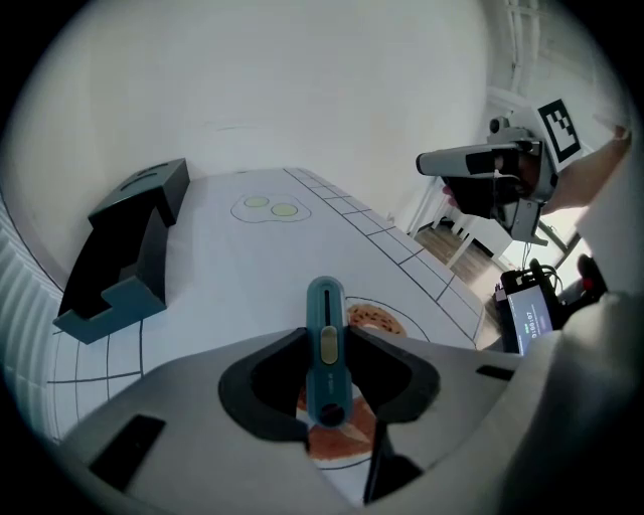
In this image, the depth of point [348, 184] is roughly 25.3 inches.
The z-distance from the camera to the utility knife located at [325, 347] is 3.5 inches.
A straight line from the utility knife located at [325, 347] to point [404, 316] would be 3.8 inches long.
The camera is separated from point [308, 236] by 8.4 inches.
By my estimate, point [305, 228] is 8.9 inches from the camera.
The estimated distance from point [308, 236] to point [305, 228] is 0.8 inches.
